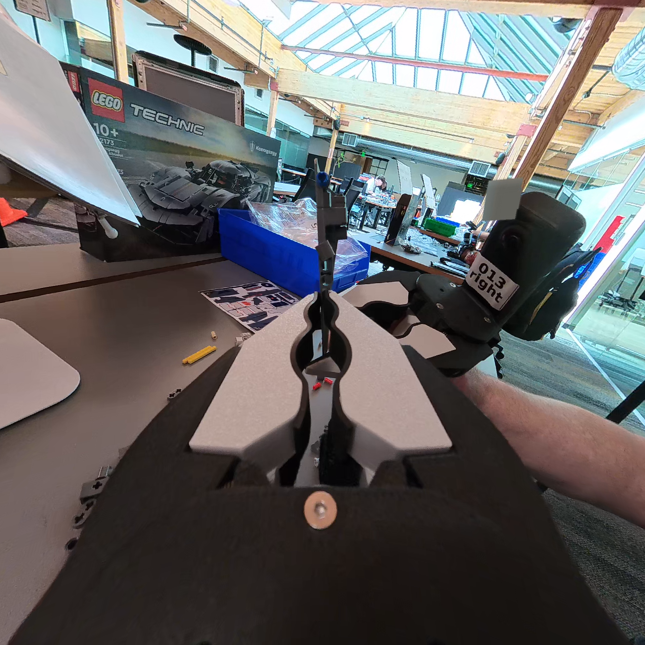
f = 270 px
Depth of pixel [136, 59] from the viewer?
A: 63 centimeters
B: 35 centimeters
A
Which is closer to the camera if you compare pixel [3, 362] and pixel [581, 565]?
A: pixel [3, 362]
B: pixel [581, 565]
A
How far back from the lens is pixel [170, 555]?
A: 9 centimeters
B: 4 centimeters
B
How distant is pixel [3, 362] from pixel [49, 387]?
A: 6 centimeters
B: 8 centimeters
A
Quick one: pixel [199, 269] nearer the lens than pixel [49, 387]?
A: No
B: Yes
A
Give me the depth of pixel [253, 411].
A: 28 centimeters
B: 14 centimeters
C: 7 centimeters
C
